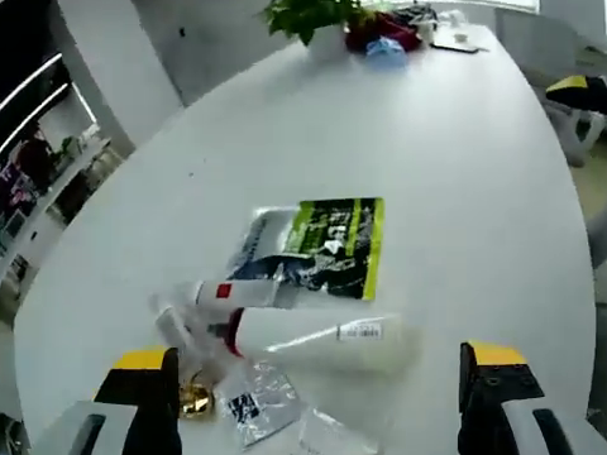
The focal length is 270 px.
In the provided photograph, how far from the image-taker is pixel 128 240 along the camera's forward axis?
40.6cm

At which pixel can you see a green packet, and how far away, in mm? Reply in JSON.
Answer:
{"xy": [333, 245], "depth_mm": 261}

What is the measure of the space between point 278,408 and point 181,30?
10.942ft

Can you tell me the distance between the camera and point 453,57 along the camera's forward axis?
0.563 metres

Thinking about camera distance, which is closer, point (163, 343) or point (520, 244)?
point (520, 244)

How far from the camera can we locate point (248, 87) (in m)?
0.811

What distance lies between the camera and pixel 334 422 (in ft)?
0.505

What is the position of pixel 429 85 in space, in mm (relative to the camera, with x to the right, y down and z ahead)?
(258, -298, 456)

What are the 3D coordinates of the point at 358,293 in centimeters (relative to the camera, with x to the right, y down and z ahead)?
(4.7, 5.6, 22.0)

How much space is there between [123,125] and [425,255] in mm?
2673

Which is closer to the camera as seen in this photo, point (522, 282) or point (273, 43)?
point (522, 282)

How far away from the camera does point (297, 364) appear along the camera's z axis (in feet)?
0.570

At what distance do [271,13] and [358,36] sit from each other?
0.305 meters

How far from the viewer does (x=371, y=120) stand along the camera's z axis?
1.332 feet

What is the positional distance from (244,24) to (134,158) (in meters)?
2.101

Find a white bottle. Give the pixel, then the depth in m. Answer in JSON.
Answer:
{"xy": [323, 344], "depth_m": 0.163}

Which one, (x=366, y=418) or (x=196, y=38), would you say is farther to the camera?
(x=196, y=38)

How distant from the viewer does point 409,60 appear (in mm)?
603

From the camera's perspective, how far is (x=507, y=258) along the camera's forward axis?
0.620 feet
